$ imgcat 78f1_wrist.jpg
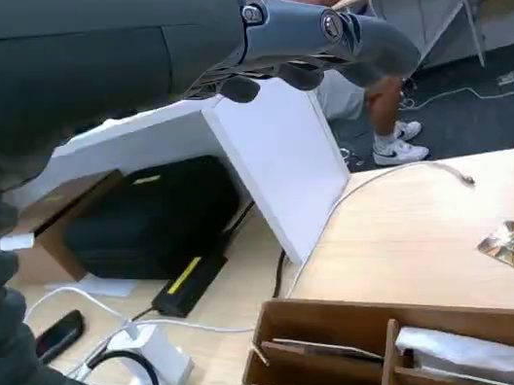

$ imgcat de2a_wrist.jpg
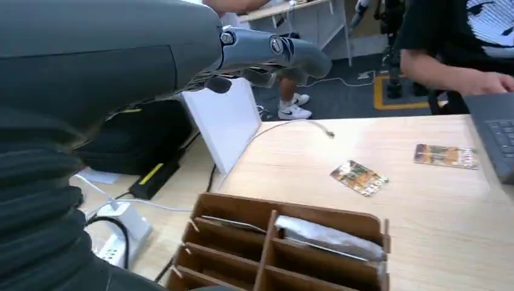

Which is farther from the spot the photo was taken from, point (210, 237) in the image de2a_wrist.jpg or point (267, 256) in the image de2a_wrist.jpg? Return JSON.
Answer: {"estimate": "point (210, 237) in the image de2a_wrist.jpg"}
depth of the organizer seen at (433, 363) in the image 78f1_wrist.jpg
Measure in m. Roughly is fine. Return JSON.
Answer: {"estimate_m": 0.21}
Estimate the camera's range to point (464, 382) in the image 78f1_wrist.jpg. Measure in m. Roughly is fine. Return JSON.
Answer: {"estimate_m": 0.19}
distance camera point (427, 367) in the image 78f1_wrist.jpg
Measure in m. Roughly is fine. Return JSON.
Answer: {"estimate_m": 0.21}
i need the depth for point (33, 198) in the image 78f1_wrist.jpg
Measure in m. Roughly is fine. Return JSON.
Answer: {"estimate_m": 0.94}
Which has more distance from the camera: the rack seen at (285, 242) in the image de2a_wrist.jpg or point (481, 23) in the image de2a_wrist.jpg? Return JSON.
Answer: {"estimate": "point (481, 23) in the image de2a_wrist.jpg"}
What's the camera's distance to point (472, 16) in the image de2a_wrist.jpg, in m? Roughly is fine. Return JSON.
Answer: {"estimate_m": 0.57}
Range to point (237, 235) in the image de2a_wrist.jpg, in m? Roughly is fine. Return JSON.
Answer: {"estimate_m": 0.26}
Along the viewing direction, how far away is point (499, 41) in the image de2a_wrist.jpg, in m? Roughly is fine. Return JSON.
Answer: {"estimate_m": 0.56}
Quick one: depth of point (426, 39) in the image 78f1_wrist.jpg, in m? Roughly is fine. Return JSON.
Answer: {"estimate_m": 2.25}
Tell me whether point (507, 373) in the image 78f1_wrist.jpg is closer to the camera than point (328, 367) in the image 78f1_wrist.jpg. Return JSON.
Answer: {"estimate": true}
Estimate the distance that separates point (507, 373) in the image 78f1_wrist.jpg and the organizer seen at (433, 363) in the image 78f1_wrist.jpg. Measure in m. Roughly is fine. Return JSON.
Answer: {"estimate_m": 0.04}
